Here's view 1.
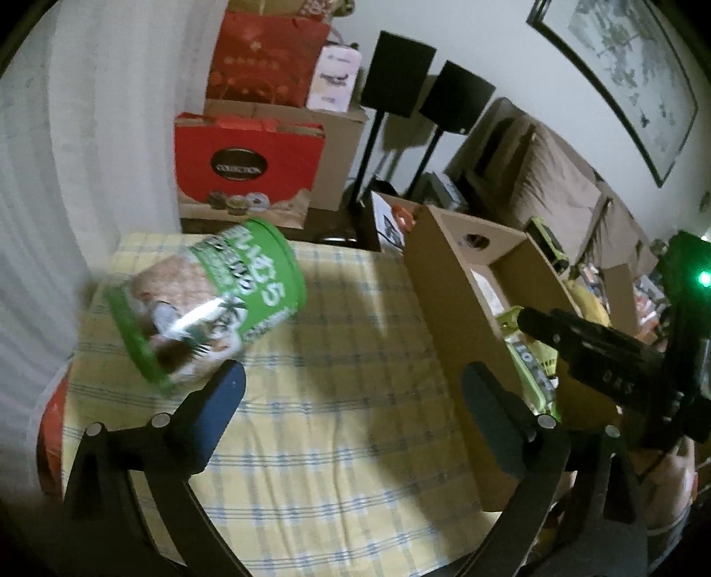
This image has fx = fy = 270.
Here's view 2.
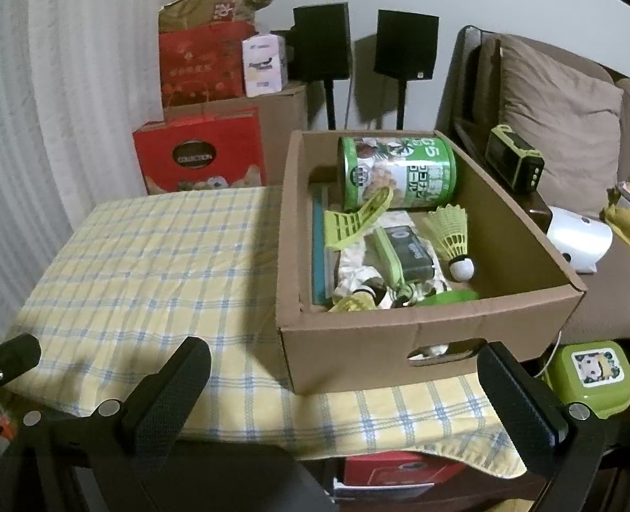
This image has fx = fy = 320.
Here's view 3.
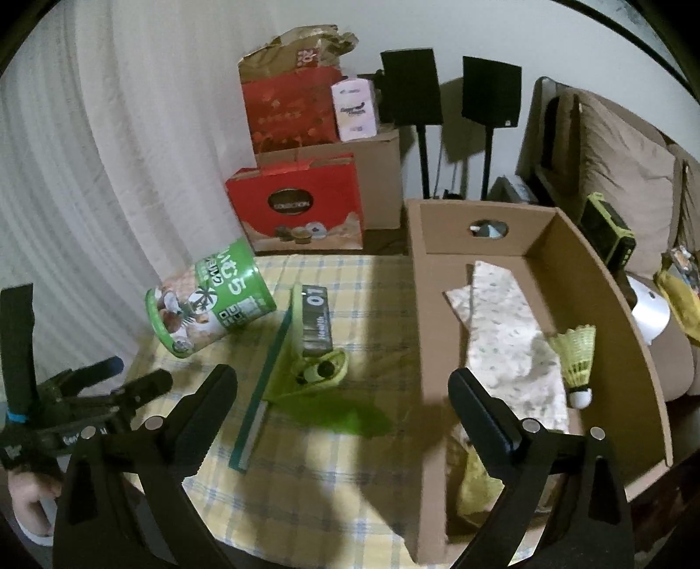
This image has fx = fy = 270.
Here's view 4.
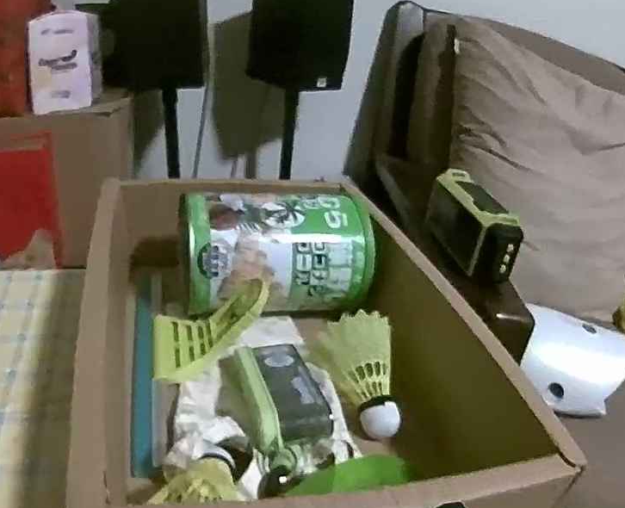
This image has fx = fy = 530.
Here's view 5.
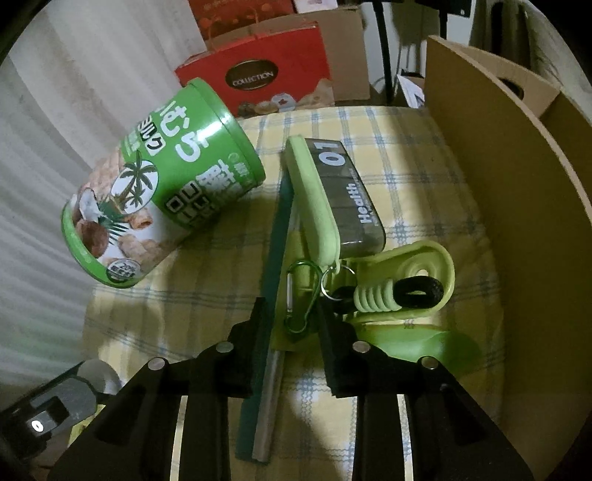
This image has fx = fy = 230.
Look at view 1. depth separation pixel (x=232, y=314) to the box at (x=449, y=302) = 11.3 cm
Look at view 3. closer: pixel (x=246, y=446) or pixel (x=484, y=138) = pixel (x=246, y=446)
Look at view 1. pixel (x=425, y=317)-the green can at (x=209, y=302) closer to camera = the green can at (x=209, y=302)
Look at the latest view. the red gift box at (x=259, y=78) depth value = 38.4 cm
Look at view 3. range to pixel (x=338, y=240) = 69.2 cm
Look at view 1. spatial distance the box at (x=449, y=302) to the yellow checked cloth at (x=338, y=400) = 15.7 cm
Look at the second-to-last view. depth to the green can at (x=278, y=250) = 39.6 cm
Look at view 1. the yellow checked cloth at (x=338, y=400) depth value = 23.8 cm
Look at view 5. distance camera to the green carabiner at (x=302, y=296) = 13.0 cm
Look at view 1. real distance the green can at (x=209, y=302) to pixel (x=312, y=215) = 55.3 cm
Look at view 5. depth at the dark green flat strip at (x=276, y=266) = 14.7 cm
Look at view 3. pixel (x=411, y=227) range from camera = 27.9 cm
